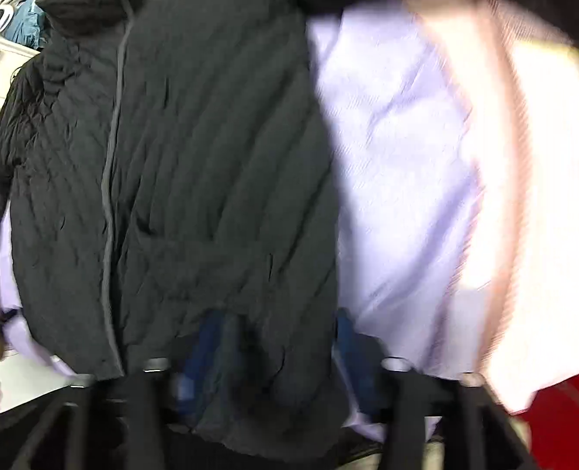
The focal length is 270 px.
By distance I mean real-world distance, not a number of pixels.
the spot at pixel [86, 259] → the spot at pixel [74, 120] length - 16.1 cm.
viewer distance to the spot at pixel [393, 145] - 14.3 cm.
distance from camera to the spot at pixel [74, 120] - 20.6 cm.
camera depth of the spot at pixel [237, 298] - 15.4 cm.
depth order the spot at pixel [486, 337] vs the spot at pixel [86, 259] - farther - The spot at pixel [86, 259].
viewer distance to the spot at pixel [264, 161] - 14.7 cm.
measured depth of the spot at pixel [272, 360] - 14.1 cm.
